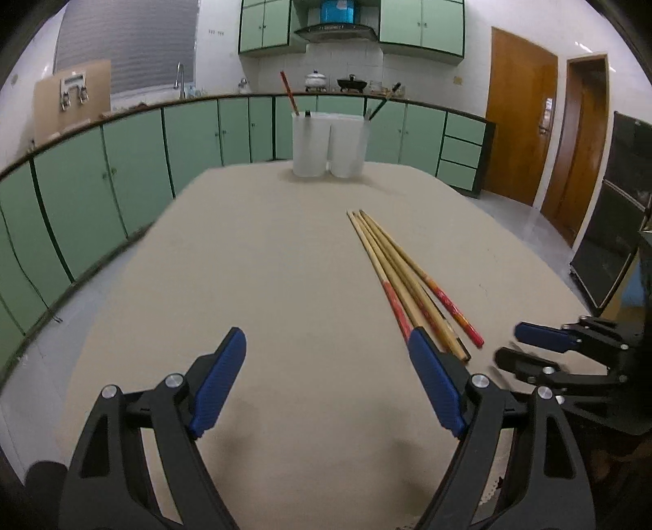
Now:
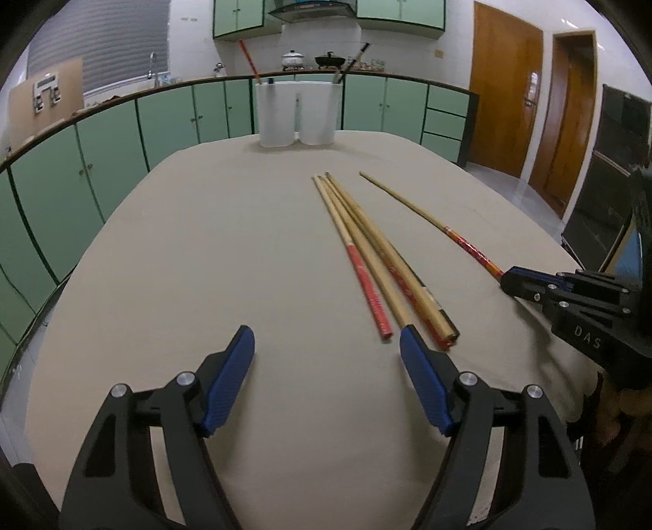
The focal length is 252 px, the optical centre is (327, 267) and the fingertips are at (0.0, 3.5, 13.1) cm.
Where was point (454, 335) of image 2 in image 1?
[467, 358]
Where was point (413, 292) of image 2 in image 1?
[435, 323]
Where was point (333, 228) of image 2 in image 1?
[371, 265]
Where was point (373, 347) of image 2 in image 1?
[393, 366]
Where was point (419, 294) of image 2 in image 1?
[441, 324]
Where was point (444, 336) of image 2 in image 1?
[460, 358]
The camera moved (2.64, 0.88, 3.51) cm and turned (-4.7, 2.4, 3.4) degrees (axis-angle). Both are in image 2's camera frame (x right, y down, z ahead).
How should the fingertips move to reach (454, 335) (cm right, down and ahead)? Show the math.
Match in image 1: (467, 358)
Lens distortion: too large to triangulate
Depth ≈ 12.5 cm
Right of the camera ≈ 7.2 cm
Down from the camera ≈ 3.8 cm
Offset = (right, down, depth) - fingertips = (7.2, 3.8, 12.5) - (0.0, 3.5, 13.1) = (7.2, 0.3, -0.6) cm
Would the fingertips close on that exact spot? no
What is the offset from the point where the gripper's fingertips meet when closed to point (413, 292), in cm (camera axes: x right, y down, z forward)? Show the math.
Match in image 1: (435, 323)
Lens distortion: too large to triangulate
Depth ≈ 15.0 cm
Right of the camera ≈ 5.3 cm
Down from the camera ≈ 1.6 cm
Offset = (right, down, depth) - fingertips = (5.3, 1.6, 15.0) - (0.0, 3.5, 13.1) = (5.3, -1.9, 1.9) cm
Would the fingertips close on that exact spot? no
